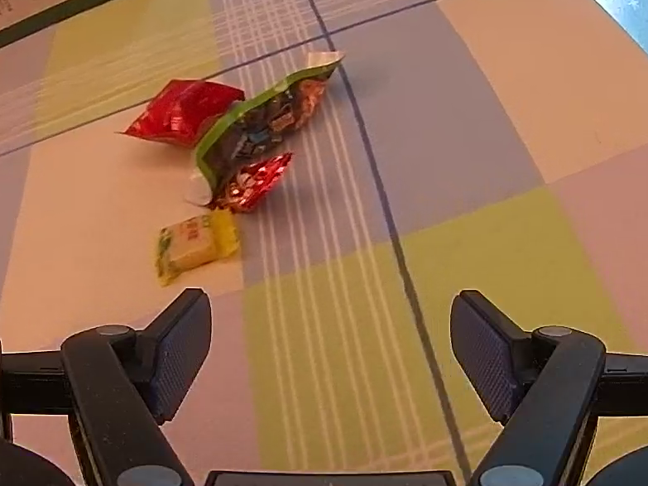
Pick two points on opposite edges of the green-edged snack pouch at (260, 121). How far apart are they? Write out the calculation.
Physical size ~ 3.1 cm
Opposite edges: (244, 100), (278, 143)
Apparent size = sqrt((278 - 244)**2 + (143 - 100)**2) = 55 px
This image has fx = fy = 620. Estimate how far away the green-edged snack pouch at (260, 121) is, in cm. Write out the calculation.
Distance from the camera = focal length * physical size / apparent size = 620 * 3.1 / 55 = 34.9 cm
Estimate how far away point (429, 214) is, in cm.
29.0
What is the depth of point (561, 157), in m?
0.294
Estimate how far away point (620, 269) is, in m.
0.242
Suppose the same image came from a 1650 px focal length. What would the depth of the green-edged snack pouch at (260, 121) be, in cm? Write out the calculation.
Distance from the camera = focal length * physical size / apparent size = 1650 * 3.1 / 55 = 93.0 cm
